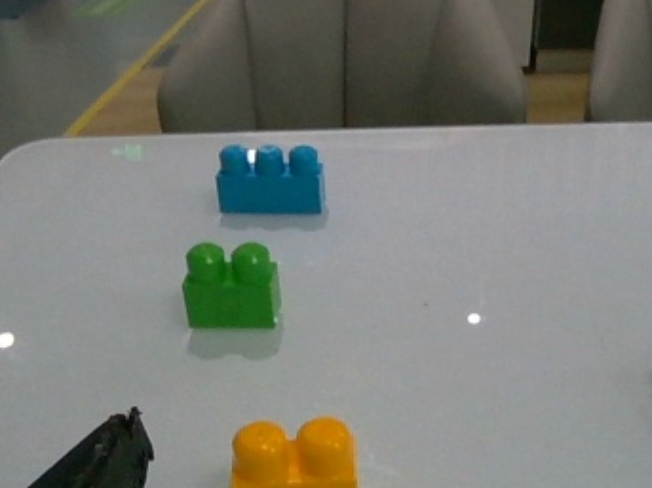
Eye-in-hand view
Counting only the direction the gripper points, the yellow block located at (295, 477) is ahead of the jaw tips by 18.9 cm.
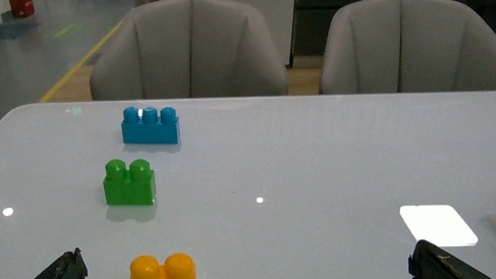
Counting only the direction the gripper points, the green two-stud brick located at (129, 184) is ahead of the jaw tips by 36.9 cm.
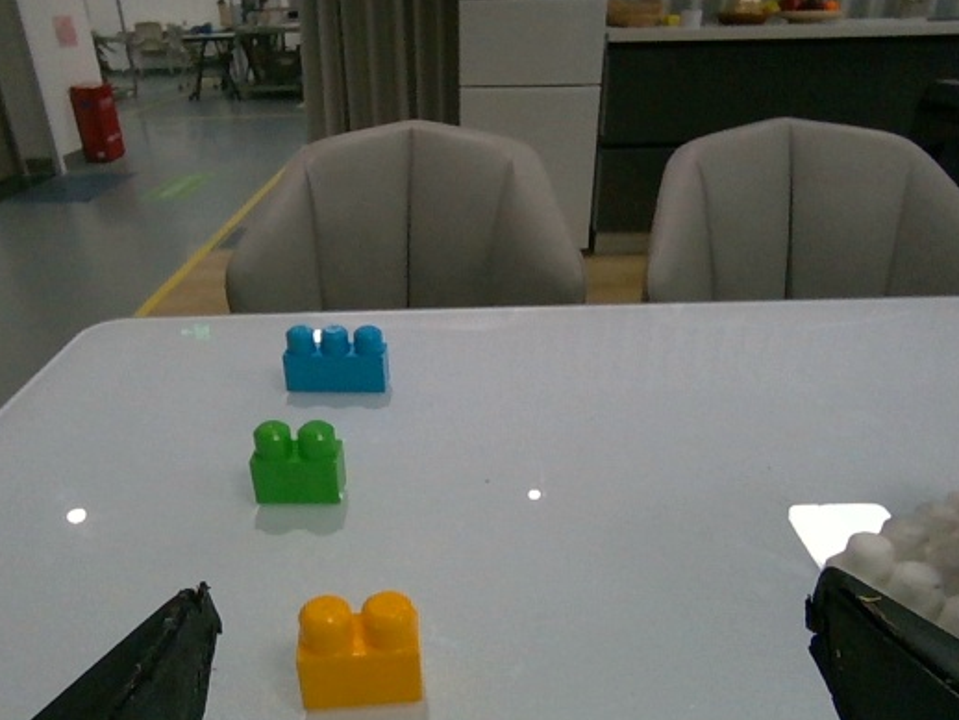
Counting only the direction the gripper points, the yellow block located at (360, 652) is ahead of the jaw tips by 18.8 cm.
